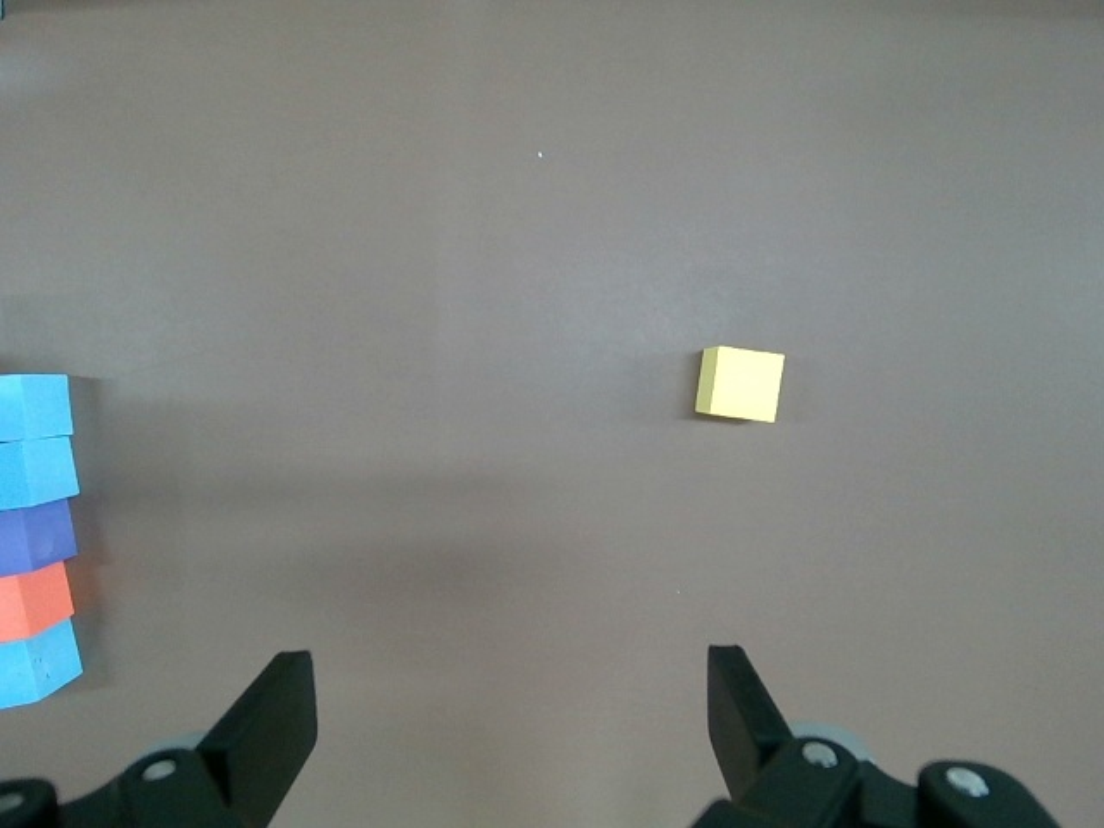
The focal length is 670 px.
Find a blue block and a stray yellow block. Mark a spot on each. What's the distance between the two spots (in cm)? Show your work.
Blue block: at (37, 466), depth ~ 59.8 cm
Stray yellow block: at (742, 380), depth ~ 59.6 cm
Offset across the image ~ 64.1 cm
Depth offset = 59.8 - 59.6 = 0.2 cm
Total distance = sqrt(offset across the image**2 + depth offset**2) = sqrt(64.1**2 + 0.2**2) = 64.1 cm
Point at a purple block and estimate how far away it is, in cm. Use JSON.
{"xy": [37, 535], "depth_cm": 60.6}
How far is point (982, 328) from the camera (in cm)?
65.5
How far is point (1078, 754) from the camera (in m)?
0.688
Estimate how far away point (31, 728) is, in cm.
67.1
